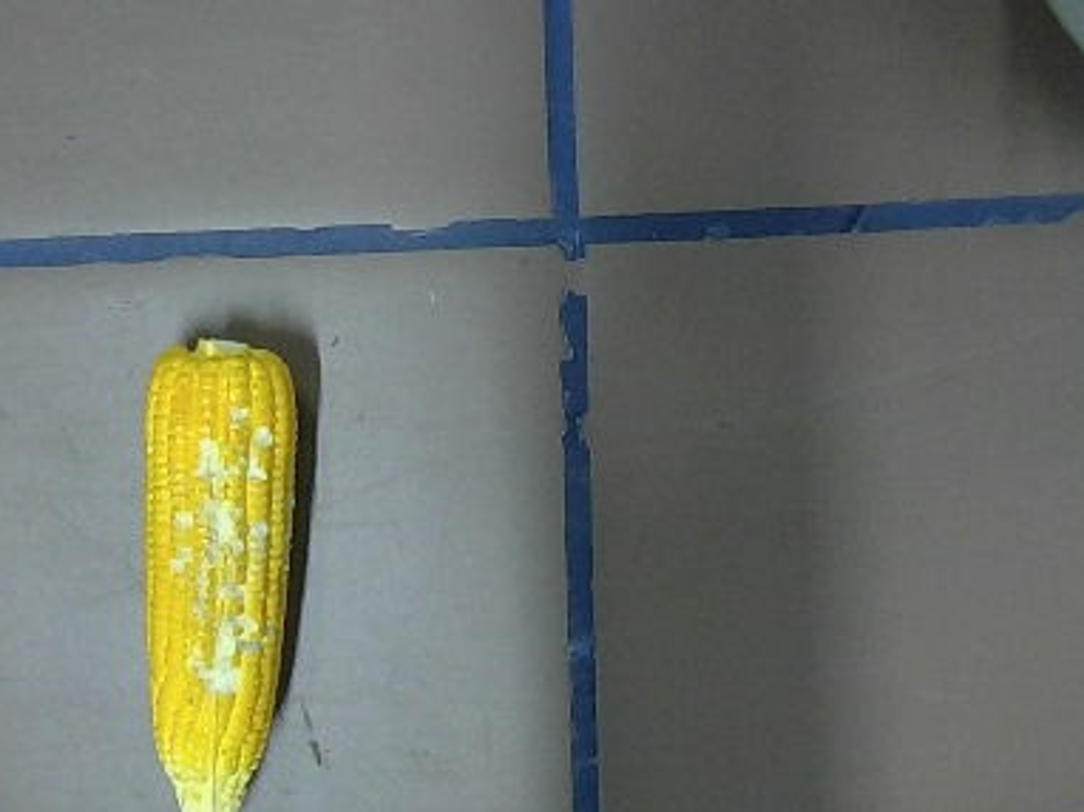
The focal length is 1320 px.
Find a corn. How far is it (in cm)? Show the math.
Position in the image: (222, 396)
Edges: (146, 591), (285, 591)
Apparent size = 285 − 146 = 139 px
Actual size ≈ 4.7 cm
Depth = focal length × actual size / apparent size = 1320 × 4.7 / 139 = 44.6 cm
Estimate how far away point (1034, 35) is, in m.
0.46
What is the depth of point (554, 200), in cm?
46.9
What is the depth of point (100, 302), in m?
0.47
